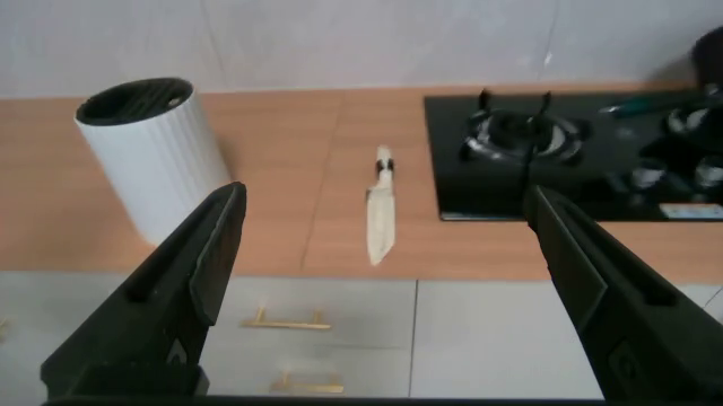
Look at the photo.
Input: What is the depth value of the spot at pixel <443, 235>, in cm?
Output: Approximately 52.4 centimetres
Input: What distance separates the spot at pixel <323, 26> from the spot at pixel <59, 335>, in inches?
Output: Approximately 33.4 inches
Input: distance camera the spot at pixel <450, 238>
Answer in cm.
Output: Approximately 51.8 centimetres
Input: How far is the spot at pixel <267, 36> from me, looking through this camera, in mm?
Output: Approximately 856 millimetres
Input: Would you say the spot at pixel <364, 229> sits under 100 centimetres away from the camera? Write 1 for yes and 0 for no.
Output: 1
